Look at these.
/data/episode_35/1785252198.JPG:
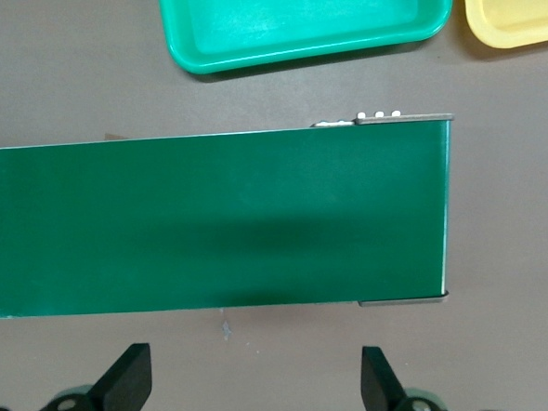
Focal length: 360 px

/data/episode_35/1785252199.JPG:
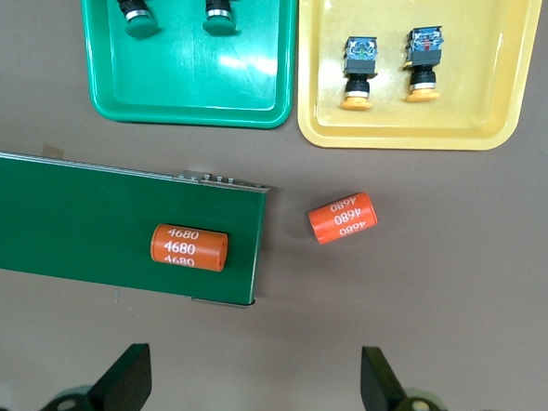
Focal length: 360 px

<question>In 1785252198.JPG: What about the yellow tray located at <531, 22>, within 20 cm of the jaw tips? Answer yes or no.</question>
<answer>no</answer>
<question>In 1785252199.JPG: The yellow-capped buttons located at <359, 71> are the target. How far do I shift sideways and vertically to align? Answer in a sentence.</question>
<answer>For a straight-on approach to the yellow-capped buttons located at <359, 71>, shift the end effector 10.3 cm right and 20.7 cm up.</answer>
